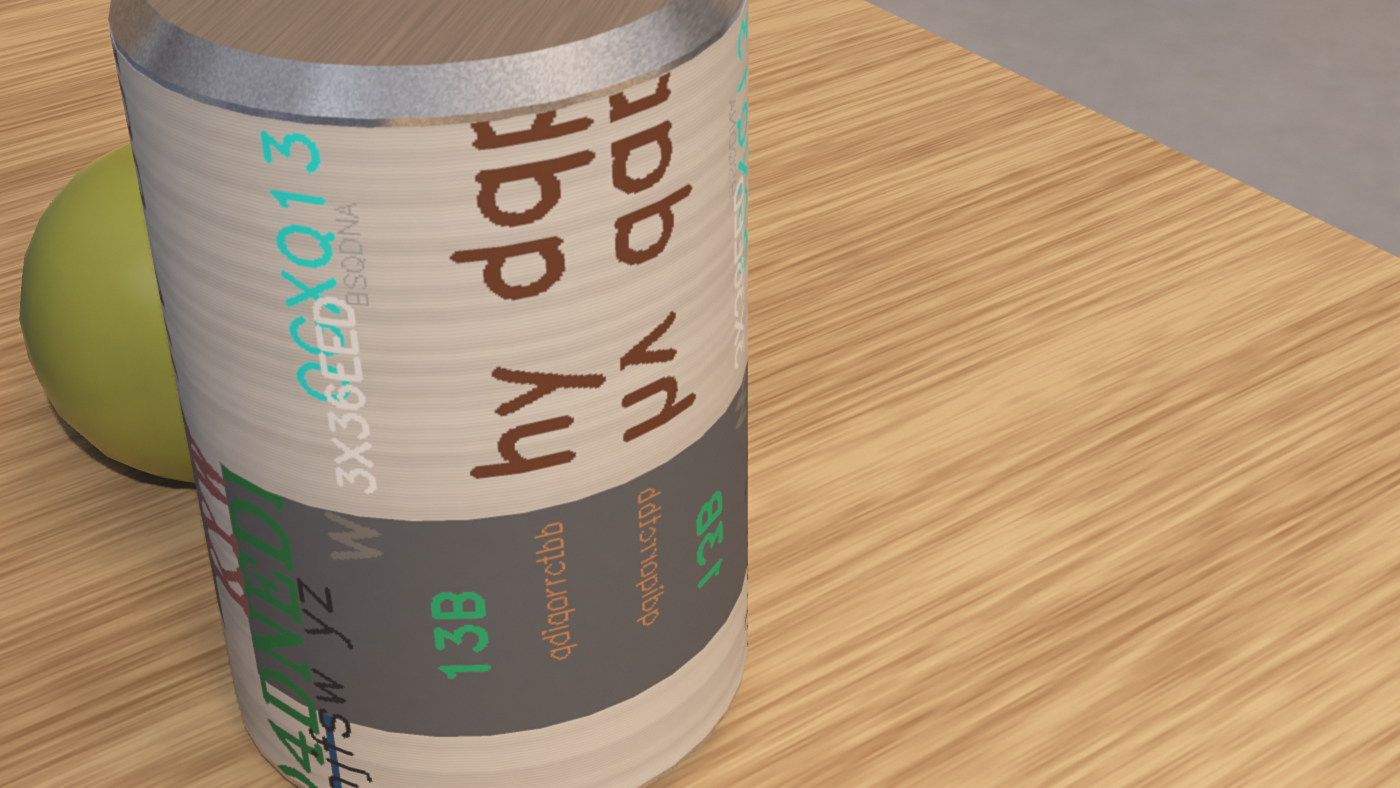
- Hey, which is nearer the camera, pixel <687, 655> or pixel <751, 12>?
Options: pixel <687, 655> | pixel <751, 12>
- pixel <687, 655>
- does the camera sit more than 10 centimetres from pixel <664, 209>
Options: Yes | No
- Yes
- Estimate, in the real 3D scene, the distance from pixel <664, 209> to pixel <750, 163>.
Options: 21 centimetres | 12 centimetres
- 21 centimetres
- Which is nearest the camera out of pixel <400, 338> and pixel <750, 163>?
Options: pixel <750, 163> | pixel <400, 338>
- pixel <400, 338>
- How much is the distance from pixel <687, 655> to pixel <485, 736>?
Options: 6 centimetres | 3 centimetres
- 3 centimetres
